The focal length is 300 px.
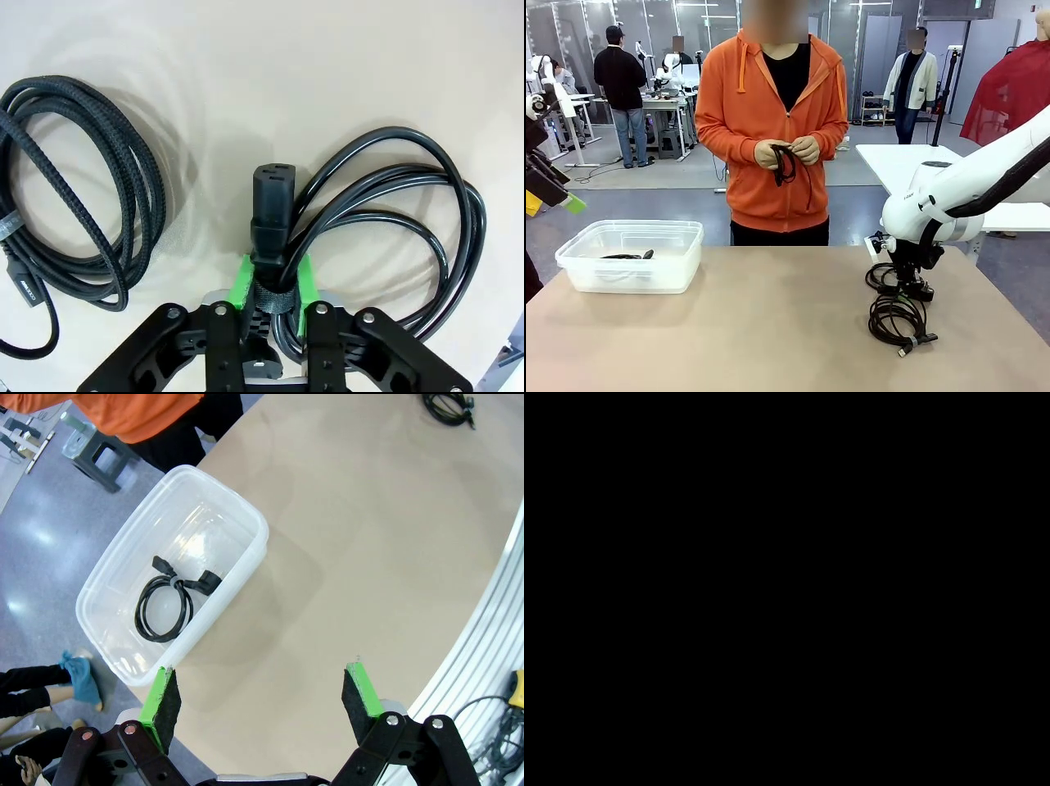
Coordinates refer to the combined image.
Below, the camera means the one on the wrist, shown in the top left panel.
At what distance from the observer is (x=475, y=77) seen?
0.408 feet

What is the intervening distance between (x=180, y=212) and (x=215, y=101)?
0.057m

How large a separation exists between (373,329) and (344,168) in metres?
0.079

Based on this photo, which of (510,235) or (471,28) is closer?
(471,28)

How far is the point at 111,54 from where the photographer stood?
11.8 cm

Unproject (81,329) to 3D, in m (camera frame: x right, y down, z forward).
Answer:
(-0.134, 0.094, 0.177)

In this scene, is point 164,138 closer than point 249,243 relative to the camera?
Yes

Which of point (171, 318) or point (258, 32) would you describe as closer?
point (171, 318)

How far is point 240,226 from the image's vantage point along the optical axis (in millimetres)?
151

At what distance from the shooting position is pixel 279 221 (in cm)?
12.2

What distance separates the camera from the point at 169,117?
0.130 meters

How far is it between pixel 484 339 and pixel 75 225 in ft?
1.096

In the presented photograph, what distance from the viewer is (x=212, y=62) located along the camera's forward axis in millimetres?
123

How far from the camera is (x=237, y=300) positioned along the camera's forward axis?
0.366 ft

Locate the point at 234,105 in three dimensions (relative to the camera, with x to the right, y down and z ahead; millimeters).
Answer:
(-13, -44, 130)

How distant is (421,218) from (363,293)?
0.056m

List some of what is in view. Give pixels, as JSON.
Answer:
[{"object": "smooth cable", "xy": [393, 204]}, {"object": "braided cable", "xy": [91, 163]}]

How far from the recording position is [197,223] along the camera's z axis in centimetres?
14.9
